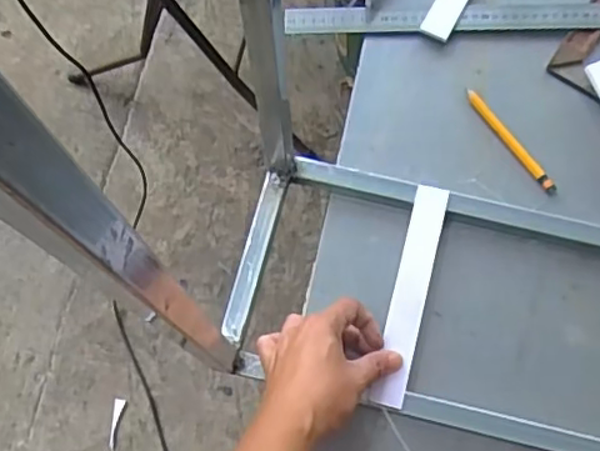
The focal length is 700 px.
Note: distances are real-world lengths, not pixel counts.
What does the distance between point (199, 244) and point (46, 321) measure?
13.26 inches

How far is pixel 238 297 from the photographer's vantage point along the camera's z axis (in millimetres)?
612

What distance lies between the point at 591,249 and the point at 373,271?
0.657 ft

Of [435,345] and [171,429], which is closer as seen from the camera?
[435,345]

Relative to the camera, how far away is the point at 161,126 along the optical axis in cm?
151.8

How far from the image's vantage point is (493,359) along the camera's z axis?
0.614 meters

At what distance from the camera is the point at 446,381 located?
2.000 ft

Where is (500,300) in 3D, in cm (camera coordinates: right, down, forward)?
(18.1, 6.8, 62.5)

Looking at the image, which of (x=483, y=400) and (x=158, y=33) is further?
(x=158, y=33)

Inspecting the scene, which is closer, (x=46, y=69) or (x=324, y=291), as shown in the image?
(x=324, y=291)

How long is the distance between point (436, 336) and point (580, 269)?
14.5 centimetres

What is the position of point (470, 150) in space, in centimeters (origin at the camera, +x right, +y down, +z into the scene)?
(16.4, -7.2, 66.8)

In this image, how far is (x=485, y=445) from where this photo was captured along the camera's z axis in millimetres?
591

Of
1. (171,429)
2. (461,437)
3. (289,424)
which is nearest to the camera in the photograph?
(289,424)

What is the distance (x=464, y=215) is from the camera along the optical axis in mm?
637

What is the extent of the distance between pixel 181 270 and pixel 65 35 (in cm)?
61.9

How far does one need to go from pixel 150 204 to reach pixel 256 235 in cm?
87.8

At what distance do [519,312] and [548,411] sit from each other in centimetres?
9.0

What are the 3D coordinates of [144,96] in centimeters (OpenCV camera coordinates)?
(-34.2, -28.3, 154.2)

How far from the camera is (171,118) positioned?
1525 millimetres

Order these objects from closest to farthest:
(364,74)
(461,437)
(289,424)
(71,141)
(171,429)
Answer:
1. (289,424)
2. (461,437)
3. (364,74)
4. (171,429)
5. (71,141)

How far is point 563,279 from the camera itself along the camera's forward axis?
0.628 m

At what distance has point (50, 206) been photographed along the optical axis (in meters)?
0.186
